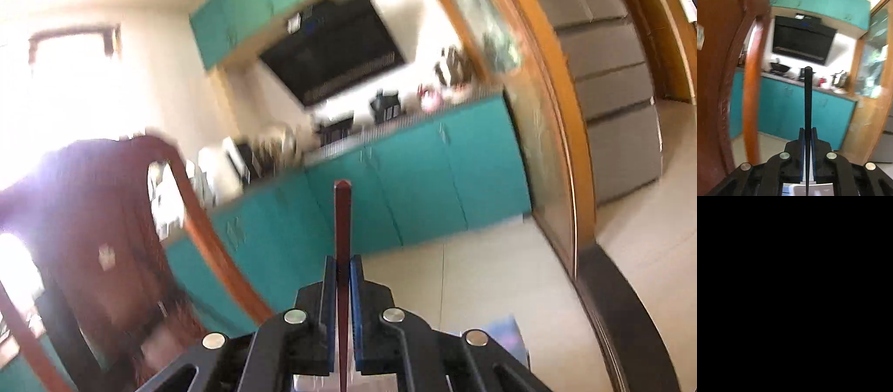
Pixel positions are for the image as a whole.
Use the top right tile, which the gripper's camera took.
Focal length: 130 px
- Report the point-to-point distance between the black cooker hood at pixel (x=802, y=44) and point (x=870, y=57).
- 0.97 metres
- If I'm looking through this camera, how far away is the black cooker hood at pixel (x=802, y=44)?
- 1.71 metres
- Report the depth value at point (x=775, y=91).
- 1.50 metres
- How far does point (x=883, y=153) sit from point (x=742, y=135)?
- 1.88 metres
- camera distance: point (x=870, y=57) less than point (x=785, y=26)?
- yep
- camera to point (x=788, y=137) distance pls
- 1.56 metres
